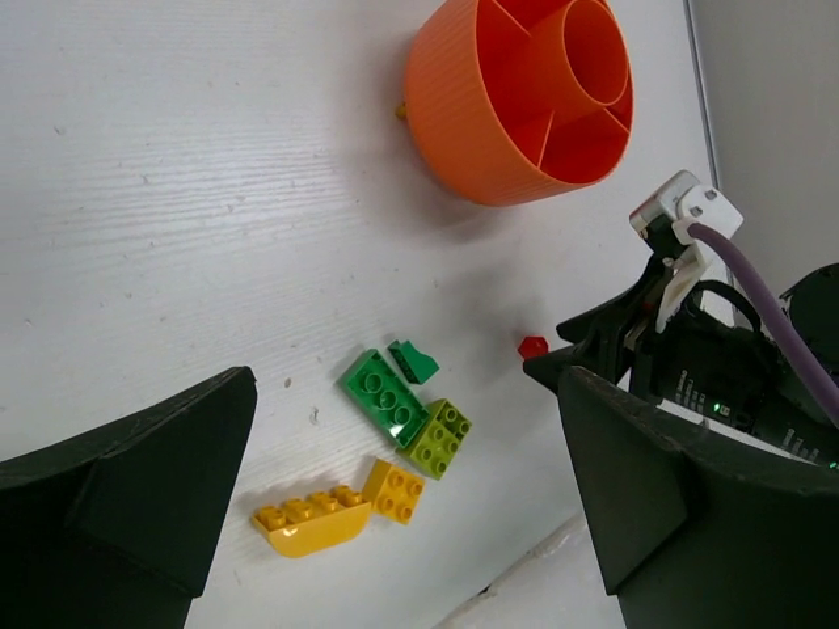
how far is the green lego located at x=380, y=397 off the gripper centerline, left or right (centimeters)? Number only. Count right as positive.
-2.1
what depth is the green lego located at x=380, y=397 at
Report lengths in centimeters. Number only.
33.2
